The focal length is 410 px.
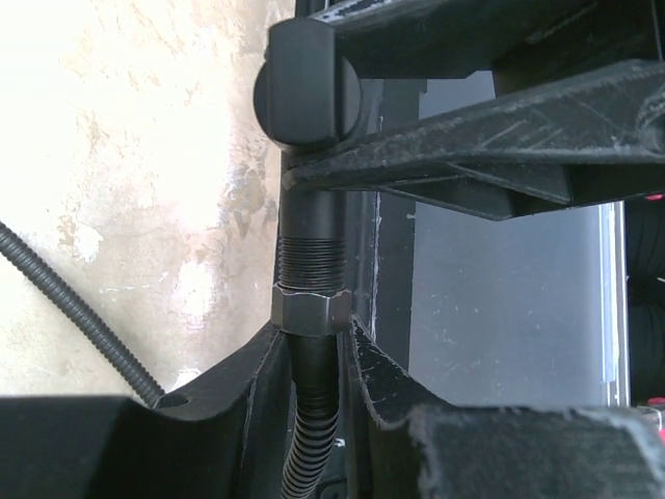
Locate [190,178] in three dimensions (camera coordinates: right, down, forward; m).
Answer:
(-0.116, -0.058, 0.317)

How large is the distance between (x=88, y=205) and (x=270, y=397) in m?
0.260

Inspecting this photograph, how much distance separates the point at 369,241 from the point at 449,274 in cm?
11.2

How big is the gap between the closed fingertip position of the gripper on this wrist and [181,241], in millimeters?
199

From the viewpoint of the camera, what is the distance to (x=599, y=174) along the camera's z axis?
0.353 ft

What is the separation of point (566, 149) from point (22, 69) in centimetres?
33.0

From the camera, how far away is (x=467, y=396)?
45.0 cm

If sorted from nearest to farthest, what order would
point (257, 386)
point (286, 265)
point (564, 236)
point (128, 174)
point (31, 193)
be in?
point (257, 386) < point (286, 265) < point (31, 193) < point (128, 174) < point (564, 236)

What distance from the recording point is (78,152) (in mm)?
277

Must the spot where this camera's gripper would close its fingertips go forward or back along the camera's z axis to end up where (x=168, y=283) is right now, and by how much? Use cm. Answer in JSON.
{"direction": "forward", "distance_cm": 15.4}

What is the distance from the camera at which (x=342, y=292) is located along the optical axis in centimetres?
11.8

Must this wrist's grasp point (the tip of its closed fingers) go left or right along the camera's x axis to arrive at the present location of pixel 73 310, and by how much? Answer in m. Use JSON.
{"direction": "left", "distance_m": 0.164}

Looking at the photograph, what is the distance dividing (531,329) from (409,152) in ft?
1.664

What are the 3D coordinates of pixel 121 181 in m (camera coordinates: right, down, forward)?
(-0.157, -0.052, 0.290)

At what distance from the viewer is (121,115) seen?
293 millimetres

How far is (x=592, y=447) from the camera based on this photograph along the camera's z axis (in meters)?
0.031

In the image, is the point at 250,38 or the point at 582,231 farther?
the point at 582,231

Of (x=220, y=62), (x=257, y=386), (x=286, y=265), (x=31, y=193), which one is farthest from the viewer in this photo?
(x=220, y=62)

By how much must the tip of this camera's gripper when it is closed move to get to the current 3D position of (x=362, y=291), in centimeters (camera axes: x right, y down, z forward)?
(3.0, 1.3, 24.0)

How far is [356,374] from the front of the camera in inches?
3.47

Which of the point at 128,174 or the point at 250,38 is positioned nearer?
the point at 128,174

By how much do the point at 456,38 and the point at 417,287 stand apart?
0.336 meters

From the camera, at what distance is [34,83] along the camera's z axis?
10.51 inches

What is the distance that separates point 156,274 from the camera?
0.298 metres

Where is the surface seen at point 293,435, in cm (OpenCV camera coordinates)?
(-1.4, 5.7, 12.6)

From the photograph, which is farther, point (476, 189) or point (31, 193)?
point (31, 193)
